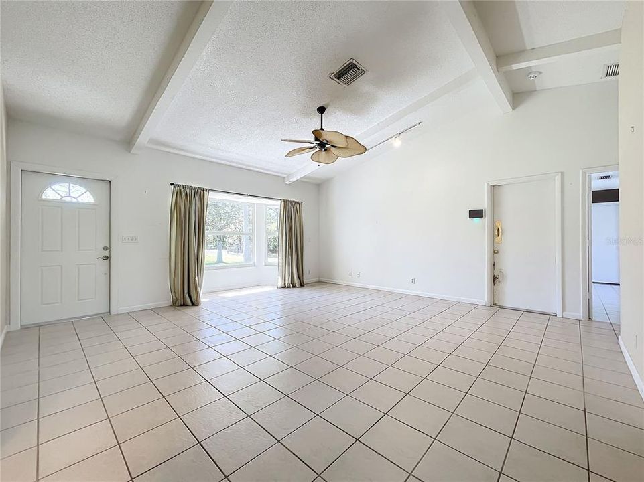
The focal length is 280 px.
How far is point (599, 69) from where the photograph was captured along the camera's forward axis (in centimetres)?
367

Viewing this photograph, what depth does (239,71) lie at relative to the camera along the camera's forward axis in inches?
124

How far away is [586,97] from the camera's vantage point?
3.97 metres

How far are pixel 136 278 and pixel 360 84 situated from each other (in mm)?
4546

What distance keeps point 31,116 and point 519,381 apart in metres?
6.11

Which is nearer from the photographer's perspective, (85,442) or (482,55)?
(85,442)

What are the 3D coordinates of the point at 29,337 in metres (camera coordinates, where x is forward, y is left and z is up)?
(3.35, 3.48, -1.15)

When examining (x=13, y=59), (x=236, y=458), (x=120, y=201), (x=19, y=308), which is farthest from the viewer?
(x=120, y=201)

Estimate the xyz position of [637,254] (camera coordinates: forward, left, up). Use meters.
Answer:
(2.21, -2.48, -0.10)

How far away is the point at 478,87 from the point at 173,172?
5.20m

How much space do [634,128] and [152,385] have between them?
4430 mm

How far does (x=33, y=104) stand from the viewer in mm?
3338

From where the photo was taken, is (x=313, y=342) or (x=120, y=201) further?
(x=120, y=201)

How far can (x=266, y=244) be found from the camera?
7.38 meters

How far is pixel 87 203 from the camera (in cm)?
422

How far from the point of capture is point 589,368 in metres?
2.51

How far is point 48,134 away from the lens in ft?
12.6

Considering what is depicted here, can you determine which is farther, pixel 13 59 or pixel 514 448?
pixel 13 59

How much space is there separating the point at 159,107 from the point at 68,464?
134 inches

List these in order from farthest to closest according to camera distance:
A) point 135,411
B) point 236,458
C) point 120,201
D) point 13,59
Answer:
point 120,201, point 13,59, point 135,411, point 236,458

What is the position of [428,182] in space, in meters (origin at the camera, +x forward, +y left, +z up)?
(5.55, -2.10, 1.16)

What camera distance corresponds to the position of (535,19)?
292cm

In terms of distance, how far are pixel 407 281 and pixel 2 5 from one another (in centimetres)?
625
